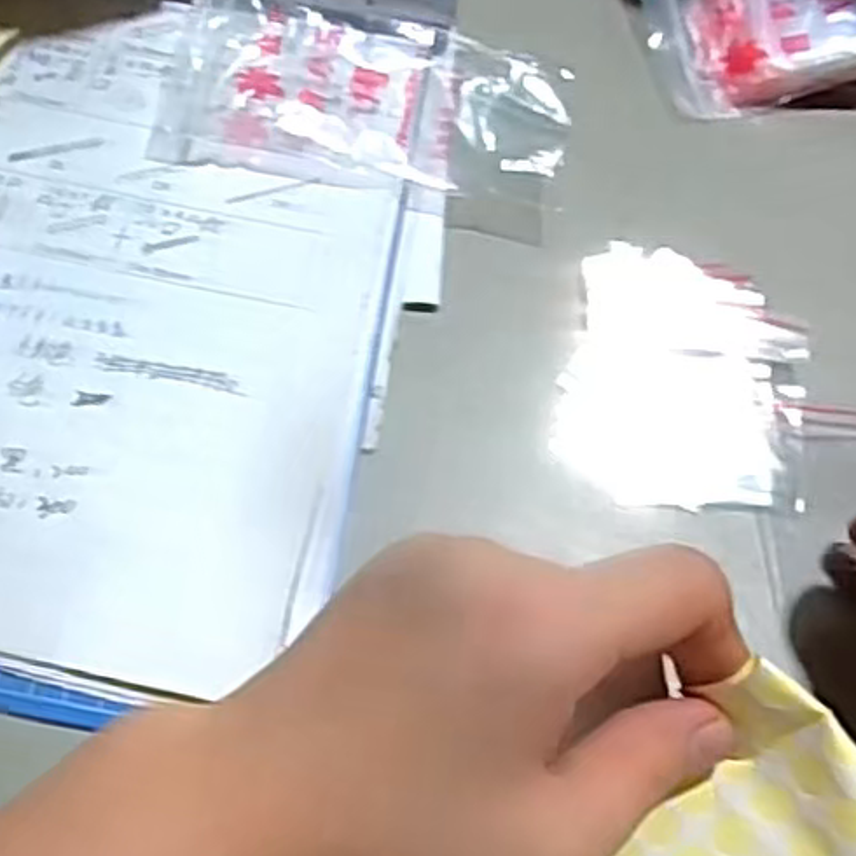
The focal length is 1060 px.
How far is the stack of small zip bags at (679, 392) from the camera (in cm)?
35.5
